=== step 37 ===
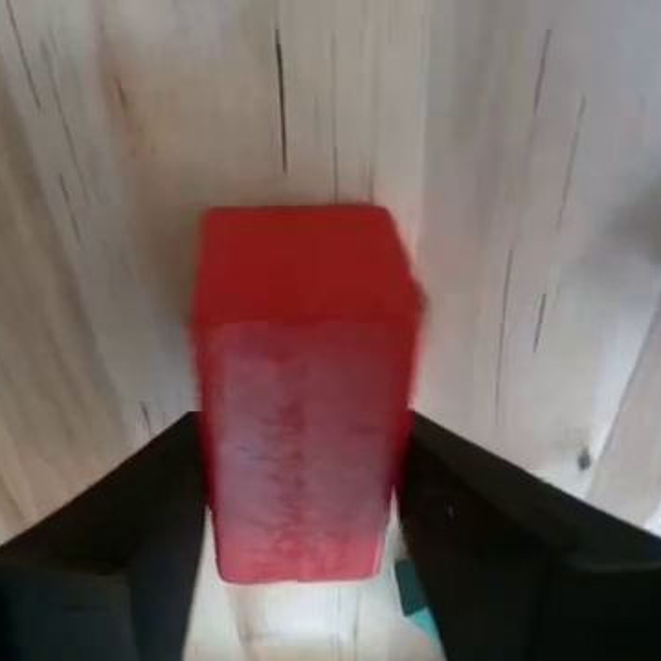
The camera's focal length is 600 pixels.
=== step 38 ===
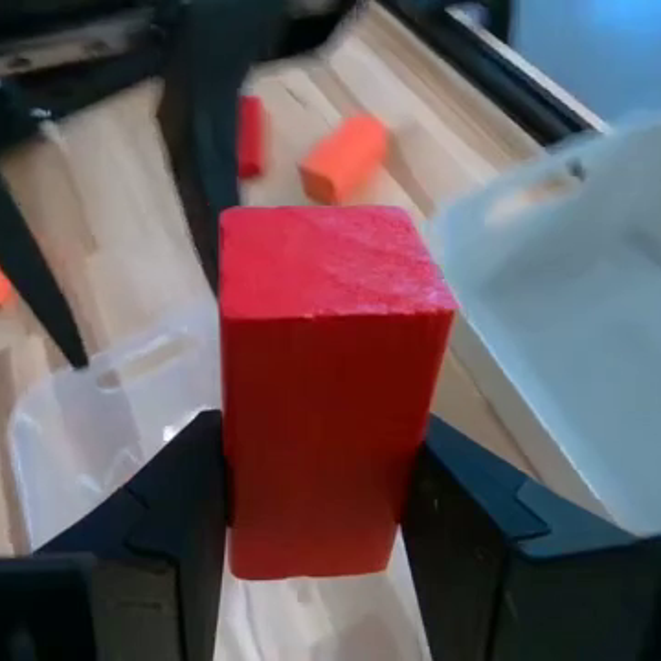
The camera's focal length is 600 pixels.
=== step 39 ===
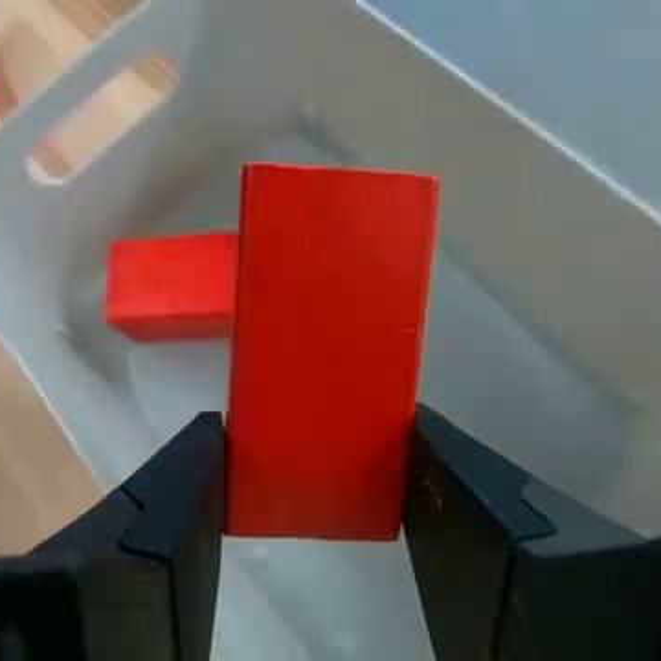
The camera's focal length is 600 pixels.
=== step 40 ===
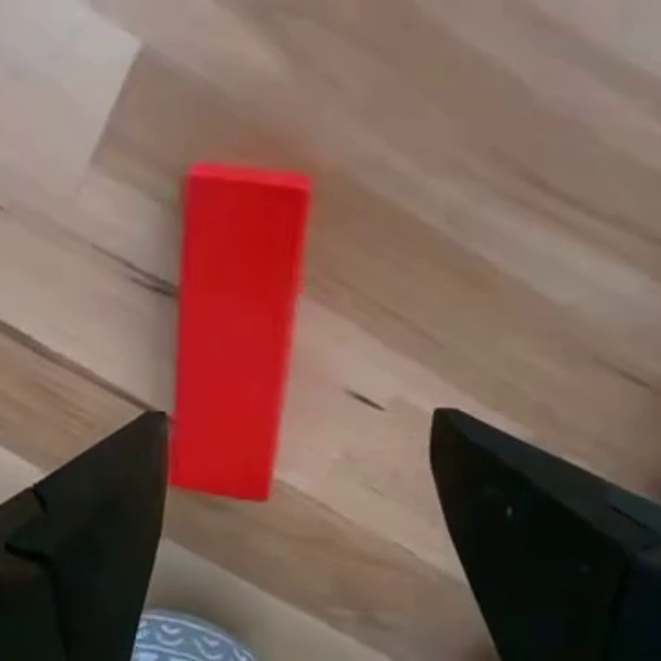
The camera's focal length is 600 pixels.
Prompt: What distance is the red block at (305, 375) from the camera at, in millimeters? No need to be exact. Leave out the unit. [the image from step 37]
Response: 80

